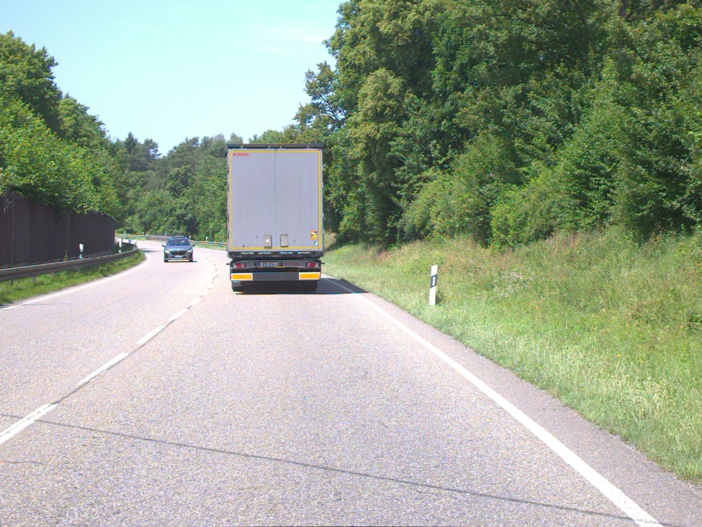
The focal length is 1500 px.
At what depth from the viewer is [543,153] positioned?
48.5 metres

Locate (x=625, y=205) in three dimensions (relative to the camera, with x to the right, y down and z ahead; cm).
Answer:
(698, -146, 3829)

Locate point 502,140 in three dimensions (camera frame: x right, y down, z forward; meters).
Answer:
(5.70, -4.61, 56.68)

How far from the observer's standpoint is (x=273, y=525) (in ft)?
26.4

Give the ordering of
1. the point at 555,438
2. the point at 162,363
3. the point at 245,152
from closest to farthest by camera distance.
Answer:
1. the point at 555,438
2. the point at 162,363
3. the point at 245,152

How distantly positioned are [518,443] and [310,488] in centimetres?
252

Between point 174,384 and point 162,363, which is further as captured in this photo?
point 162,363

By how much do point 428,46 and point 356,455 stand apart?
2543 inches

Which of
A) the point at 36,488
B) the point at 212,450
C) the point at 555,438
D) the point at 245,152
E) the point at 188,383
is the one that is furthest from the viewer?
the point at 245,152

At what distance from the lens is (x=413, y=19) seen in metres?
73.4

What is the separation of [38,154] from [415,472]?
49259 mm

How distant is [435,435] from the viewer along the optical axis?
466 inches

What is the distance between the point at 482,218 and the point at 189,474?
1796 inches

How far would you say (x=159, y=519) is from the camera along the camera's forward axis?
819 centimetres

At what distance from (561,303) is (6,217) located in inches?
889

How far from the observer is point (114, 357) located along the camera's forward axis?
1895 cm

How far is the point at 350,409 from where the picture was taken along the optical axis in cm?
1336

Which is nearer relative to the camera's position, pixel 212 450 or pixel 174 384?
pixel 212 450

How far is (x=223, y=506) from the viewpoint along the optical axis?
851 centimetres

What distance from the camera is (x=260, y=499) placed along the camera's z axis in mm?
8771

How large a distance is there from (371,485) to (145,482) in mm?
1422

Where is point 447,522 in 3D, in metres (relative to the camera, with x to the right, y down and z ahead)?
(0.51, 1.37, 8.03)

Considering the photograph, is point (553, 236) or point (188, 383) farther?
point (553, 236)
